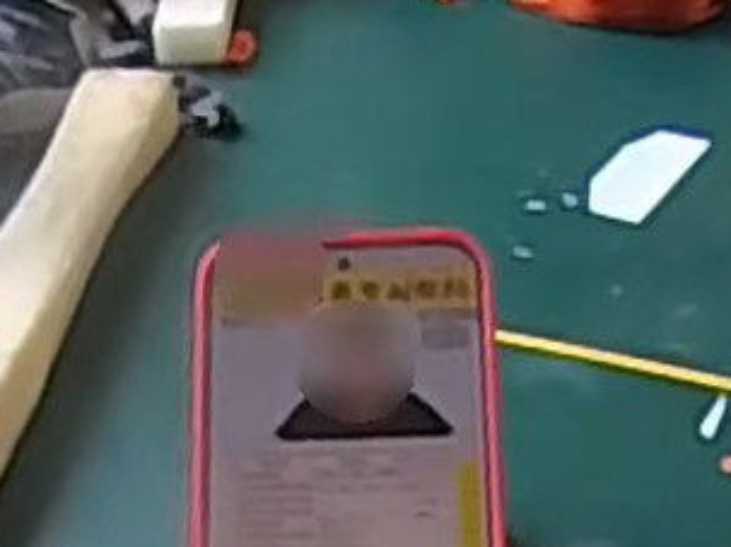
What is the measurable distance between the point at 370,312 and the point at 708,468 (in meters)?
0.155

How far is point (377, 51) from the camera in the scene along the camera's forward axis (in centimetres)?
83.4

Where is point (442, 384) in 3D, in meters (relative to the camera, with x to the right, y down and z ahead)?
(0.021, 0.030, 0.477)

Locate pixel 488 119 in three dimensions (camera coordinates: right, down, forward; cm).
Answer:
(5.3, -6.6, 76.5)

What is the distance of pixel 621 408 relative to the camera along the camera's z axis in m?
0.603

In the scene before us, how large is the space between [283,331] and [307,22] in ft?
1.335

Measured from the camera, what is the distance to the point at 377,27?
0.859 m

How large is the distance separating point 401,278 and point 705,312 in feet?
0.629

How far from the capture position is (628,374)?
2.028 feet

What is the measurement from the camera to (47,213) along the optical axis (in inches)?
26.63

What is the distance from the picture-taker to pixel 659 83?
788 millimetres

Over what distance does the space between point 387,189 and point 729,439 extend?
19.1 cm

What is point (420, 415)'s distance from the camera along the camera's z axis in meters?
0.475

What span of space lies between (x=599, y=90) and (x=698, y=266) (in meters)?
0.145

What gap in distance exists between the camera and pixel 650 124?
0.755 m

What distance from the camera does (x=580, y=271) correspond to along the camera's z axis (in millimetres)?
667

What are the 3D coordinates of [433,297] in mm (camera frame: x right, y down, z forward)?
(18, 7, 485)
